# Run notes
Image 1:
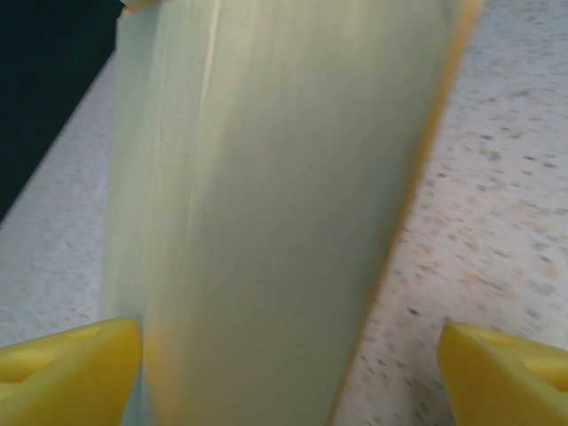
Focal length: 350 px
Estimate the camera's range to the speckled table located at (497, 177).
5.4 inches
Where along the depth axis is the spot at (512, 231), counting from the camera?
5.0 inches
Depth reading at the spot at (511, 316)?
4.5 inches
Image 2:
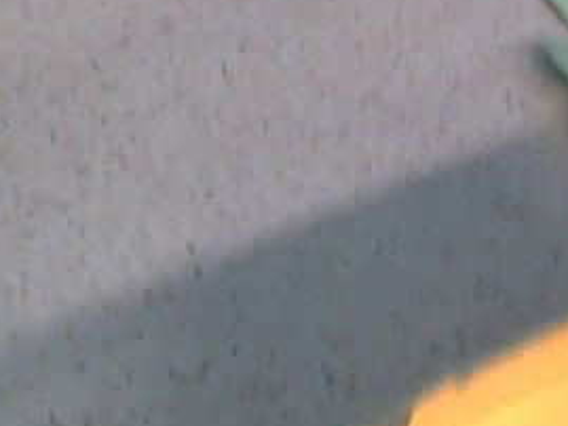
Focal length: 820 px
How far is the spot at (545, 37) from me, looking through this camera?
16.5 inches
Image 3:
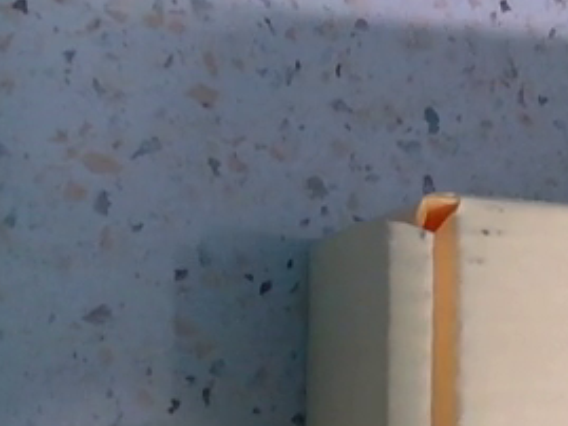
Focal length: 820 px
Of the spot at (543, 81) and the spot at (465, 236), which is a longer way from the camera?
the spot at (543, 81)
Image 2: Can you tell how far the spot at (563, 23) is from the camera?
16.7 inches
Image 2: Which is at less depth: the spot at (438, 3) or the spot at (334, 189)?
the spot at (334, 189)
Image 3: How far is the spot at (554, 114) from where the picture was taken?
6.2 inches
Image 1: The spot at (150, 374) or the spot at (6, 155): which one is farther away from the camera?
the spot at (6, 155)
